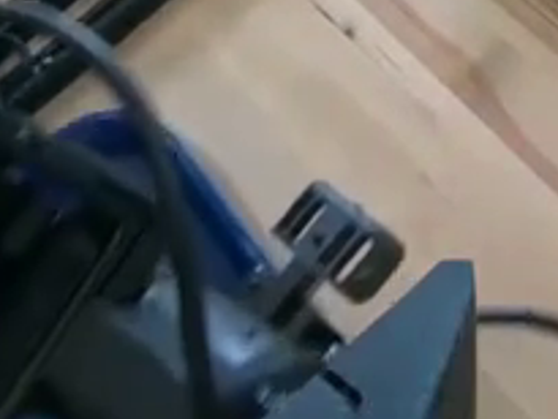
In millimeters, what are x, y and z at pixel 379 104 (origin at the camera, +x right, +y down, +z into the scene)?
(59, -61, 516)

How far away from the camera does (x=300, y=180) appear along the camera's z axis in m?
0.520

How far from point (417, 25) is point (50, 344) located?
33.4cm

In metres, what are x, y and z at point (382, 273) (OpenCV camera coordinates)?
(0.044, 0.027, 0.376)

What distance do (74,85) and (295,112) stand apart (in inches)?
6.32

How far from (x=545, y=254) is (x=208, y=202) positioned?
0.195m

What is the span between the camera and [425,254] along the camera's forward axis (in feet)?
1.552

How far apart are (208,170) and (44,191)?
288mm

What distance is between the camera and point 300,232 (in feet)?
1.286

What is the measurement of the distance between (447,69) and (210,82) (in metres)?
0.153

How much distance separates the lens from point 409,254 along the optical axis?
0.477 metres

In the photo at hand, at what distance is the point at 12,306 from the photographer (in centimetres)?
26.2

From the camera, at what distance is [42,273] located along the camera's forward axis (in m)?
0.261

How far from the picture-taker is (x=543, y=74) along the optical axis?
47.8cm

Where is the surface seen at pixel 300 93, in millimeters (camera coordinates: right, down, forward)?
(15, -70, 541)

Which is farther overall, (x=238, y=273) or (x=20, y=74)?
(x=20, y=74)

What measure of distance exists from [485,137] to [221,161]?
6.34 inches

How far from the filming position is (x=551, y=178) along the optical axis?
0.457m

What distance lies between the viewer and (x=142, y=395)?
24.5 cm
